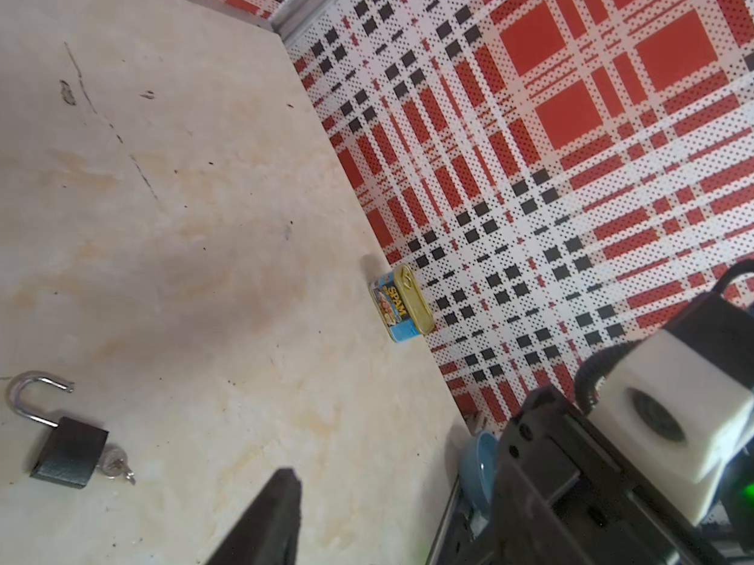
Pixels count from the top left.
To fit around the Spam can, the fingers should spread 66 millimeters.
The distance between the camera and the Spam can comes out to 581 millimeters.
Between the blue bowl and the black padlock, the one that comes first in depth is the black padlock.
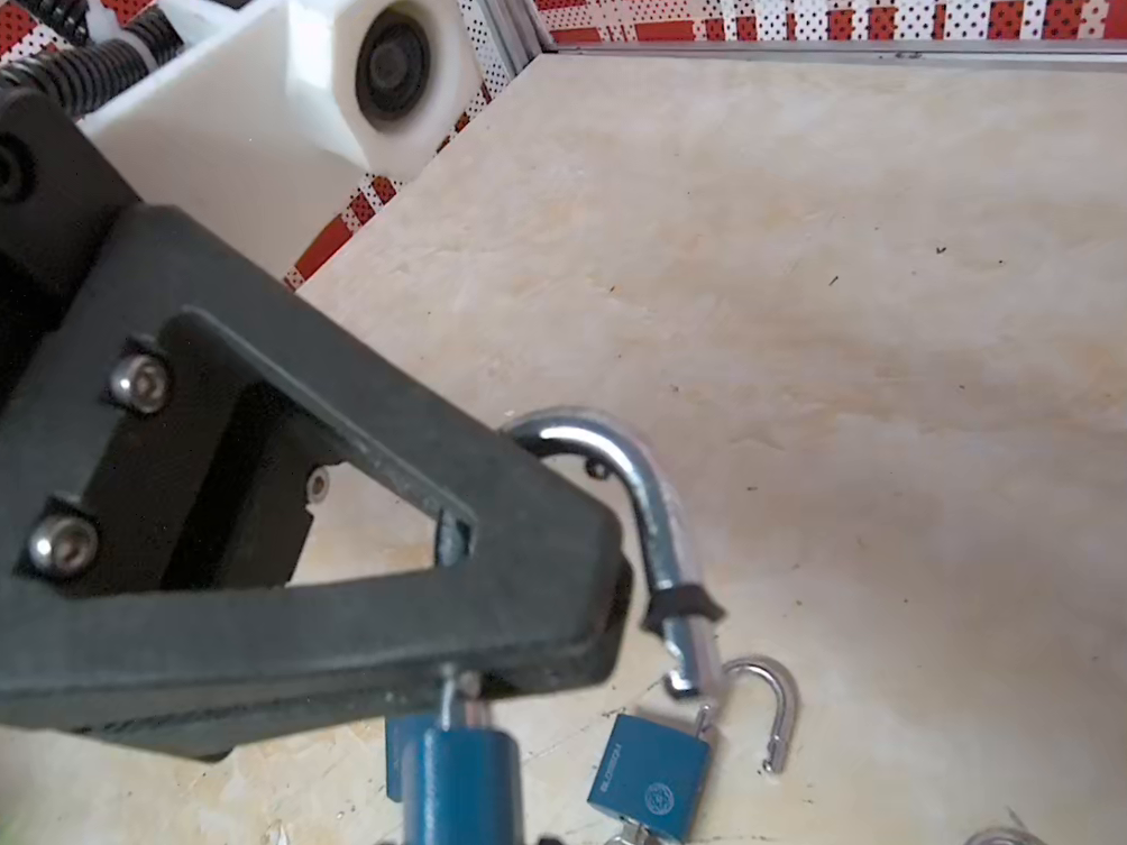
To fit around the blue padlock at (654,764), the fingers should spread 36 millimeters.
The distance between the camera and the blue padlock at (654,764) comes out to 280 millimeters.
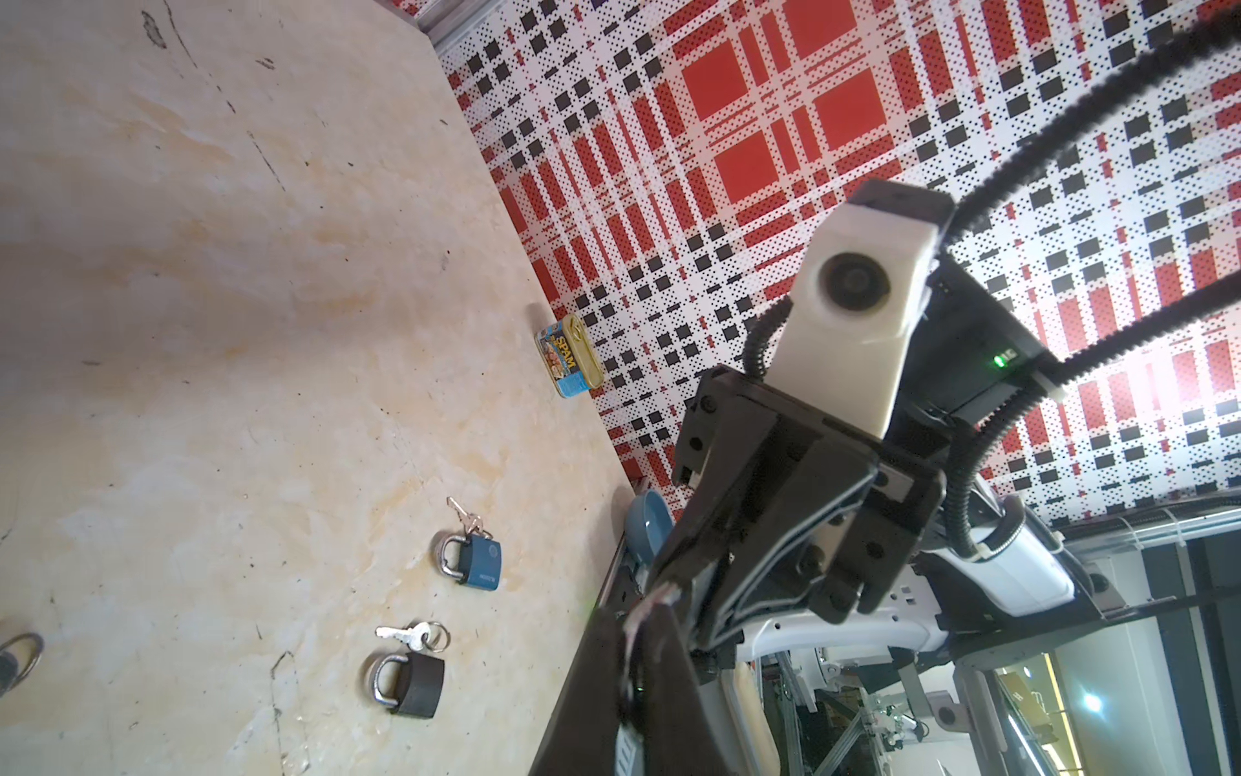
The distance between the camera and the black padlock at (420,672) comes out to 284 millimeters.
